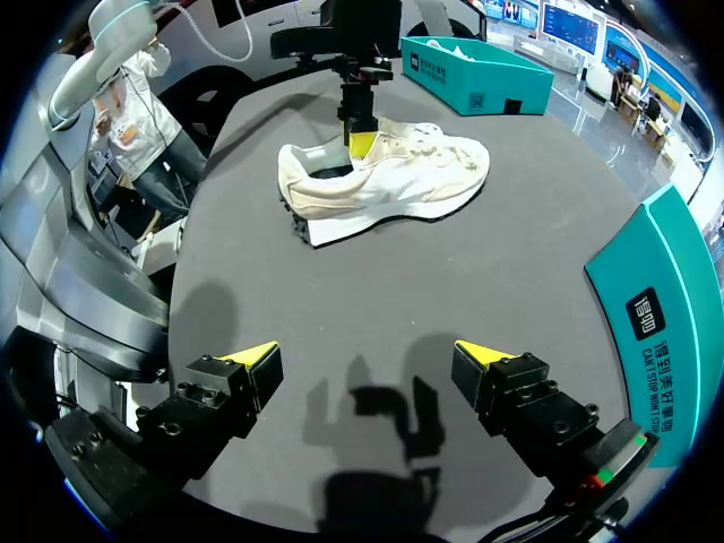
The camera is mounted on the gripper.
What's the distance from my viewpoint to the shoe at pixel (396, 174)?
24.9 centimeters.

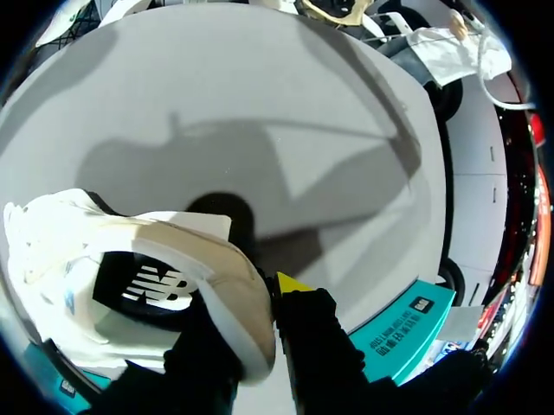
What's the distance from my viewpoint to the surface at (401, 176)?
29.1 centimeters.

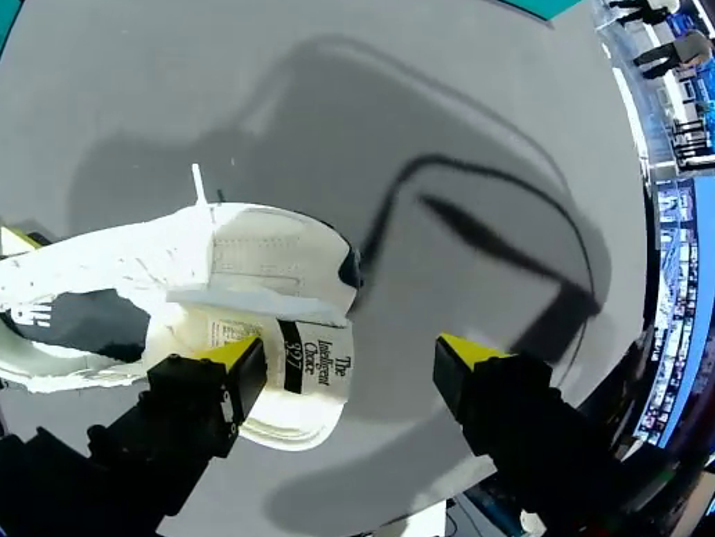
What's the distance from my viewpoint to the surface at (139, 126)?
15.1 centimeters.

